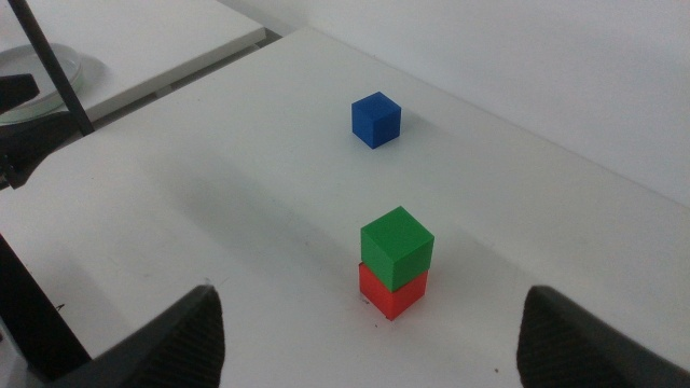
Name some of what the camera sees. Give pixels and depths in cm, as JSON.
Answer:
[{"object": "blue cube", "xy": [374, 119], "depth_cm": 65.6}, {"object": "red cube", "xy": [391, 303], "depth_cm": 47.9}]

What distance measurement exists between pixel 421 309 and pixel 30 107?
26.12 inches

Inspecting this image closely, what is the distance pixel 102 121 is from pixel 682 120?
0.817 metres

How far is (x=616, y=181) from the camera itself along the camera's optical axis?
652mm

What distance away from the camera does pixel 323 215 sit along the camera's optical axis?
0.604m

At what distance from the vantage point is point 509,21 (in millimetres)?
648

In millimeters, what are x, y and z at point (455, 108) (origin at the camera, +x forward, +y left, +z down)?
(761, -183, -137)

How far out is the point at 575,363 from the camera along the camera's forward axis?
94 millimetres

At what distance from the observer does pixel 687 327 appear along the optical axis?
1.655 ft

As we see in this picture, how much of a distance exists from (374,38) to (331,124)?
20.8cm

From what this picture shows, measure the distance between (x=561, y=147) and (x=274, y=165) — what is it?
1.338 ft

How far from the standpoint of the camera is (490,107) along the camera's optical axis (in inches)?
29.24

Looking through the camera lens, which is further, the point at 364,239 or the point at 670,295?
the point at 670,295

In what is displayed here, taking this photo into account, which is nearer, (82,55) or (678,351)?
(678,351)

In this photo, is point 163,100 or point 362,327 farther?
point 163,100

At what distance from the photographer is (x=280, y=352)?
0.481 meters

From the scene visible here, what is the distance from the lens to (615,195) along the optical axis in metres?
0.635

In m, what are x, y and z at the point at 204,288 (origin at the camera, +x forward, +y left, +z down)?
(0.114, 0.031, 0.022)
